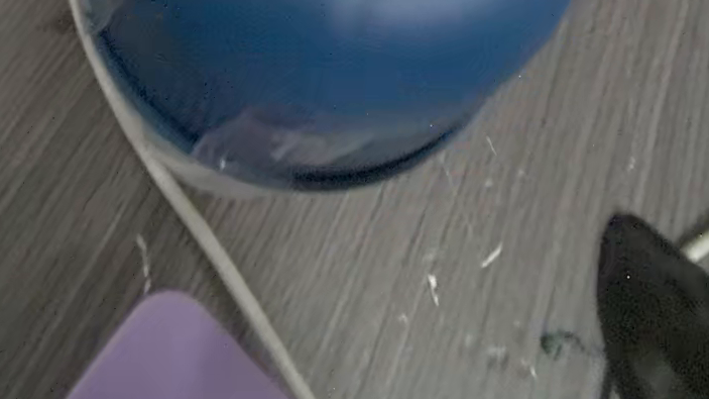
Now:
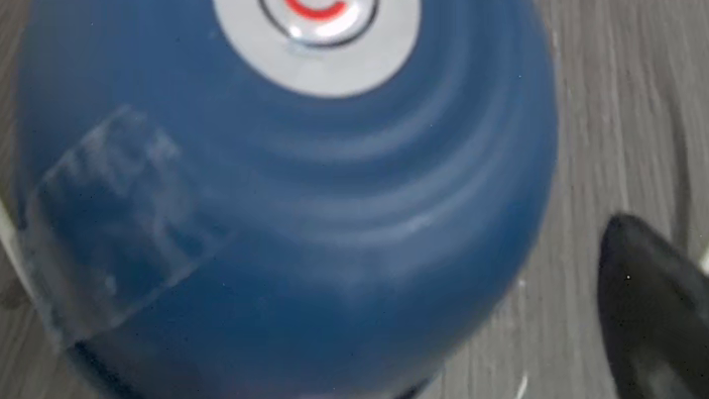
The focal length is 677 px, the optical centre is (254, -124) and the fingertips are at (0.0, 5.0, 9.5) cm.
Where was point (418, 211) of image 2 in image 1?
out of view
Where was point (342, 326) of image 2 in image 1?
[326, 41]
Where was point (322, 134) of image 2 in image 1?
out of view
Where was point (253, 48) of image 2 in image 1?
out of view
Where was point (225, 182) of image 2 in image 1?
out of view
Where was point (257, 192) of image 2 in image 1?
out of view
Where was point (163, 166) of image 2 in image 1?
out of view
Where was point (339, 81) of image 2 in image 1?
out of view
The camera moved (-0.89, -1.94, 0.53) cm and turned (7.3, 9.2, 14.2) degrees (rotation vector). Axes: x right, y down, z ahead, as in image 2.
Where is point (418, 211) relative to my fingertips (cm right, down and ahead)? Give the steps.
Same point in image 1: out of view, so can't triangulate
Depth ≈ 8.1 cm
Right of the camera ≈ 2.0 cm
Down from the camera ≈ 3.8 cm
Offset = (right, down, depth) − fingertips = (2.0, 3.8, 8.1) − (0.0, 5.0, 9.5) = (2.0, -1.2, -1.4) cm
Between the fingers? maybe
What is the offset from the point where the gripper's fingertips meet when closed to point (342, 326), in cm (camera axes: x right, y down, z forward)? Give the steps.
Same point in image 1: (326, 41)
Lens distortion: small, but non-square pixels can throw off triangulation
Depth ≈ 7.8 cm
Right of the camera ≈ 1.0 cm
Down from the camera ≈ 4.9 cm
Offset = (right, down, depth) − fingertips = (1.0, 4.9, 7.8) − (0.0, 5.0, 9.5) = (1.0, -0.1, -1.7) cm
Between the fingers? yes
